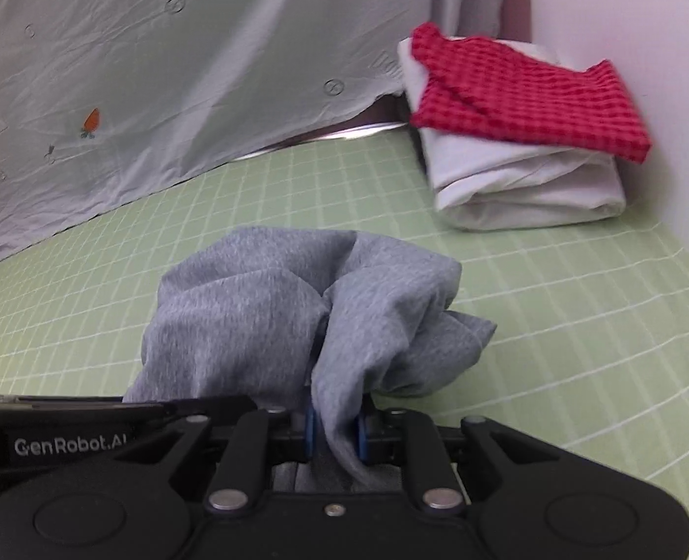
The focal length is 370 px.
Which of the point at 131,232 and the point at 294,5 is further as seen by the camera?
the point at 131,232

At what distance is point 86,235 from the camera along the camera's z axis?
55.1 centimetres

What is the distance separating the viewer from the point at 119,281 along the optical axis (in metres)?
0.413

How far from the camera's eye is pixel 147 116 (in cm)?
53.8

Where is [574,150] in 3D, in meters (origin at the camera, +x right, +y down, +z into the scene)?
(0.231, -0.135, 0.302)

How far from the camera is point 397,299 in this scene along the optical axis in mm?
124

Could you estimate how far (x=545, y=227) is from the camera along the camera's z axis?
34.3cm

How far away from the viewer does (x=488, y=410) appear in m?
0.220

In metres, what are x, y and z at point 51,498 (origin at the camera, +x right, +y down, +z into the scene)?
(-0.052, 0.038, 0.041)

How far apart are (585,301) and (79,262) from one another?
67.1cm

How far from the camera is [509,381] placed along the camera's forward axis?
232 millimetres

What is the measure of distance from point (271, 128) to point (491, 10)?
1.386ft

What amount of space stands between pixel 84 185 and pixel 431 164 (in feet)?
2.203

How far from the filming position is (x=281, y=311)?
0.452 ft

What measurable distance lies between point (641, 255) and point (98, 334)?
59.7cm

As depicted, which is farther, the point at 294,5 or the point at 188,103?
the point at 188,103

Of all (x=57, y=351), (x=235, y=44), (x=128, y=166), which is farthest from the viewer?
(x=128, y=166)

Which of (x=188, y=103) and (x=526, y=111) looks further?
(x=188, y=103)

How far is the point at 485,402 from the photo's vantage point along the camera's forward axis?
0.225 m

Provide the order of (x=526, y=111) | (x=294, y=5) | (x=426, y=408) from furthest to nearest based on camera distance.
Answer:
(x=294, y=5) > (x=526, y=111) > (x=426, y=408)

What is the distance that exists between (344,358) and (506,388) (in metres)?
0.167

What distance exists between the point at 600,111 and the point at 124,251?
0.623 meters

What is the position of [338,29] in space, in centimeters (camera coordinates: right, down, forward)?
(-0.7, -37.6, 45.7)
